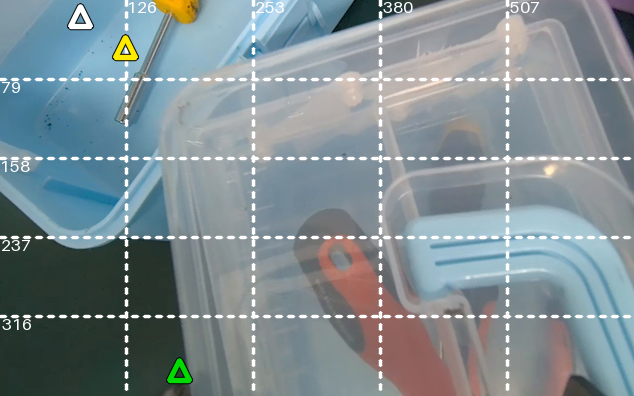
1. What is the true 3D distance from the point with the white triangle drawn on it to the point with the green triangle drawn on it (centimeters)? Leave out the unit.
22.5
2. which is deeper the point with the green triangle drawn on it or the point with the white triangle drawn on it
point with the white triangle drawn on it
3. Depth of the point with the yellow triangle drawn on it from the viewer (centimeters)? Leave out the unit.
28.2
